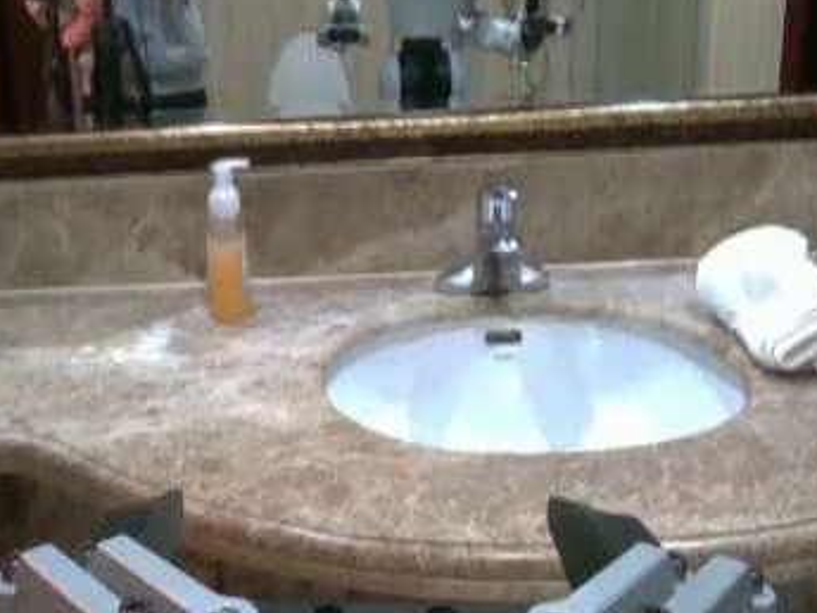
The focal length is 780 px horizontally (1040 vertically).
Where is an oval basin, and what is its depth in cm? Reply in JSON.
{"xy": [533, 381], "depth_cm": 68.7}
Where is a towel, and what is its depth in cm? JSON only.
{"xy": [782, 300], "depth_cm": 68.5}
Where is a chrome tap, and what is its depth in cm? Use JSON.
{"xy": [502, 248], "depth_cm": 83.5}
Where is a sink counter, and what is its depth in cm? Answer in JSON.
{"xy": [155, 395], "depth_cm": 67.9}
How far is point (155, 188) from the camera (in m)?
0.905
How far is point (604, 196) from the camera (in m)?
0.905
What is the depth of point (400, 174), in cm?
90.1
